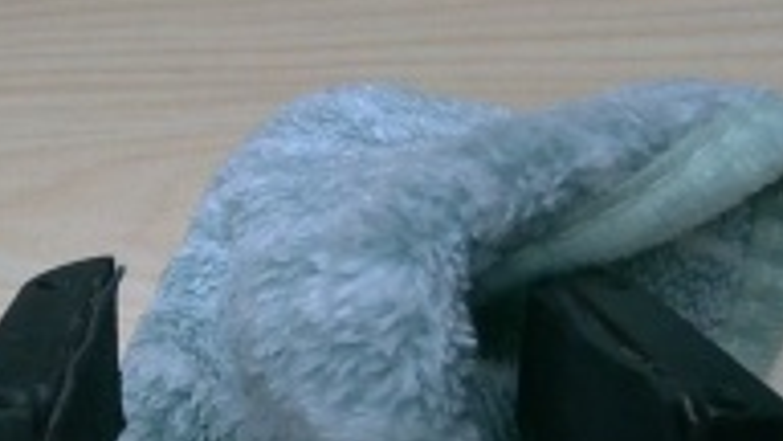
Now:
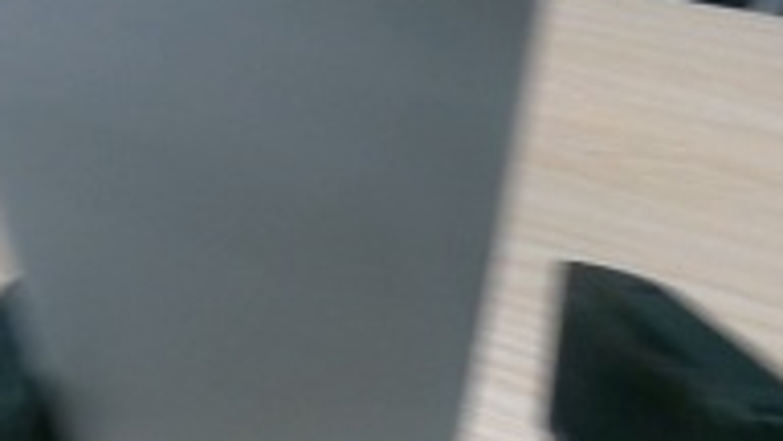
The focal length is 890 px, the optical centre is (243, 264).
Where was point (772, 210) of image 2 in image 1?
out of view
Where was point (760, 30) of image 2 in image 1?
out of view
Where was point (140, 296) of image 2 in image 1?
out of view
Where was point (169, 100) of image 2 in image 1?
out of view
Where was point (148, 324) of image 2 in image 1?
out of view
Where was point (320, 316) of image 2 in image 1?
out of view
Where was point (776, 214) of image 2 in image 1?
out of view
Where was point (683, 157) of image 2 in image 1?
out of view
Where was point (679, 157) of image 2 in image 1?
out of view
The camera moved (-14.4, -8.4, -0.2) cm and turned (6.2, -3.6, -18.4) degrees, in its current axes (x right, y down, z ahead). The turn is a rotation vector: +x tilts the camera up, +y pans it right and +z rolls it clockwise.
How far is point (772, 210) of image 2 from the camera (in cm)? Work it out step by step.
In image 1: out of view, so can't triangulate
Depth by eye ≈ 33.0 cm
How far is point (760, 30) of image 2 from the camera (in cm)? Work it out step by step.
In image 1: out of view, so can't triangulate
Depth by eye ≈ 44.0 cm
